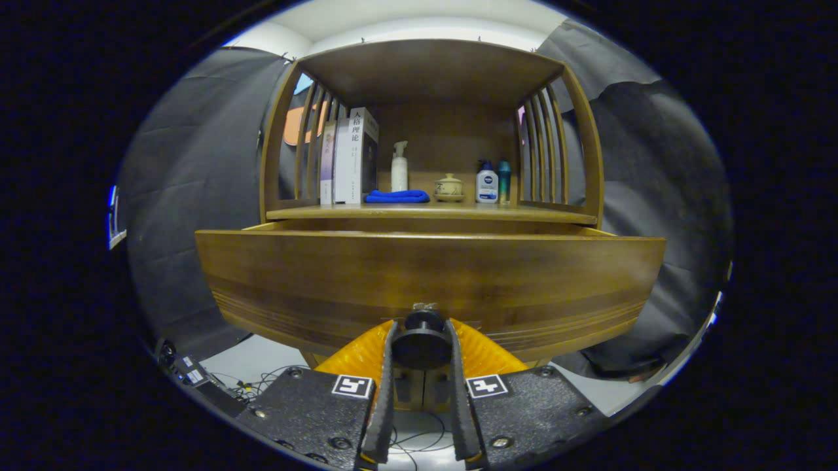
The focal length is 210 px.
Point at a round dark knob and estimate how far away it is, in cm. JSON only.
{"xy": [422, 343], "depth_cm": 10.6}
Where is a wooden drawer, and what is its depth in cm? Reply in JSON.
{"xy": [429, 275], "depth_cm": 14.0}
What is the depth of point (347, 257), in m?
0.138
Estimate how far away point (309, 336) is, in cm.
15.8
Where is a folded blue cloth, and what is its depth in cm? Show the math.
Position in the image: (397, 196)
Opposite edges: (366, 196), (429, 196)
Size in the image = 429 - 366 = 63 px
Physical size ≈ 14.2 cm
Depth = focal length · physical size / size in the image = 210 · 14.2 / 63 = 47.3 cm
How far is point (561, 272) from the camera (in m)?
0.140
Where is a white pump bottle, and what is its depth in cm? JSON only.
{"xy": [399, 169], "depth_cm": 53.5}
